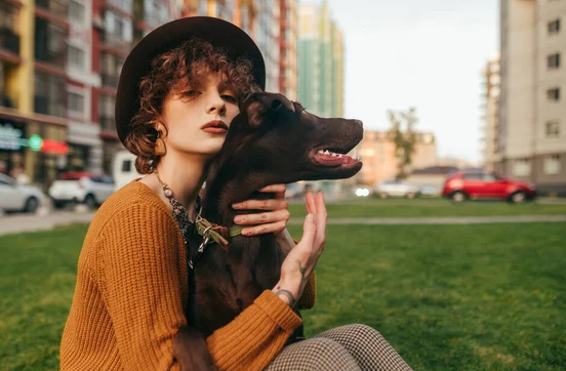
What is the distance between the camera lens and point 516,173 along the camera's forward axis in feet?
136

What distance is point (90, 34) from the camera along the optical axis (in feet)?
92.0

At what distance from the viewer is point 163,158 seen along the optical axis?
5.47ft

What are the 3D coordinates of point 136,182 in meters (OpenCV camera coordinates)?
(-0.44, -0.01, 1.51)

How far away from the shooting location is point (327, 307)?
4.32 m

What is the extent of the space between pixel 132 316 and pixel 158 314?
2.6 inches

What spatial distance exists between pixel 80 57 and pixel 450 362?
28.3 meters

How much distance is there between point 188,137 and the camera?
1578mm

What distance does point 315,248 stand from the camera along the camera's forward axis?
4.71ft

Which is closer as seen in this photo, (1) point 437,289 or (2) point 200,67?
(2) point 200,67

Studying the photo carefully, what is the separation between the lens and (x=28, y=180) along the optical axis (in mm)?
21788

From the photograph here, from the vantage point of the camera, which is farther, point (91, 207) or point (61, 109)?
point (61, 109)

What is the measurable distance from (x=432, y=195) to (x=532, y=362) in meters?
41.8

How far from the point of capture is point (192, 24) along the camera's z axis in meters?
1.66

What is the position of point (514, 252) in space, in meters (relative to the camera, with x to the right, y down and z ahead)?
(3.35, 0.97, 7.28)

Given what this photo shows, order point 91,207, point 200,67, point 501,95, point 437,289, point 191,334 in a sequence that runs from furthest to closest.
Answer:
point 501,95, point 91,207, point 437,289, point 200,67, point 191,334

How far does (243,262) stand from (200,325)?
0.22 meters

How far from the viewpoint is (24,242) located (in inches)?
349

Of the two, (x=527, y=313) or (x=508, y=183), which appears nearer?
(x=527, y=313)

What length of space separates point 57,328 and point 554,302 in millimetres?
4141

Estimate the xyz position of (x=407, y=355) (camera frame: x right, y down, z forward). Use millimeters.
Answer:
(785, 1070, 3168)

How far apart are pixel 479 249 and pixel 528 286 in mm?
2636

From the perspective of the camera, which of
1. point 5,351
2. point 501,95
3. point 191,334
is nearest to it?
point 191,334
